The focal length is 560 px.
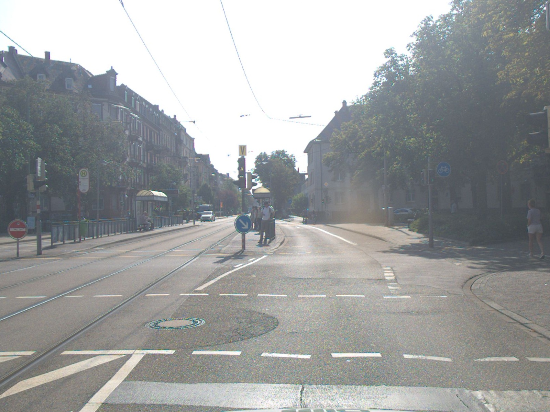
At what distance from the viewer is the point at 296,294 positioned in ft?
32.7

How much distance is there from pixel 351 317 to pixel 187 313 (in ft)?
7.76

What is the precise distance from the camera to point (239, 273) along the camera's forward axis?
13274mm

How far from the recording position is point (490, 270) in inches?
527

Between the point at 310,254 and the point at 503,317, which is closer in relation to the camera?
the point at 503,317

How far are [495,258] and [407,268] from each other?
3763mm

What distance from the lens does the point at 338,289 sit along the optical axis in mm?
10496

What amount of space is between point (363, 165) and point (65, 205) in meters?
30.5

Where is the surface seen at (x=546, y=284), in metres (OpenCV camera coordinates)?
(5.22, 1.43, 10.51)

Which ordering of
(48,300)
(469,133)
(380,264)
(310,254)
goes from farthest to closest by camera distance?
(469,133), (310,254), (380,264), (48,300)

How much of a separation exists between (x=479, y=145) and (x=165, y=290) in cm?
1936

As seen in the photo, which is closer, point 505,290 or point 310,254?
point 505,290

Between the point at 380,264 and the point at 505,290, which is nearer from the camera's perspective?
the point at 505,290

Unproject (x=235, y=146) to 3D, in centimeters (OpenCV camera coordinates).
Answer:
(-148, -213, 2093)

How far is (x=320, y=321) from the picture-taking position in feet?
24.5

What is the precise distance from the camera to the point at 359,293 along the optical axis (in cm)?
1004

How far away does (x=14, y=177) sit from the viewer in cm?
4555

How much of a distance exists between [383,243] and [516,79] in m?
9.65

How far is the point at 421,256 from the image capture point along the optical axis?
1723 centimetres

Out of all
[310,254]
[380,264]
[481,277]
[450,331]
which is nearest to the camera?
[450,331]

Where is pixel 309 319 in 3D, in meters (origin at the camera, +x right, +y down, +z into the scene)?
(0.47, 1.48, 7.58)

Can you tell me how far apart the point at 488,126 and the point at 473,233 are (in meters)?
7.43

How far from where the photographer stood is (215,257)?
17.9 metres
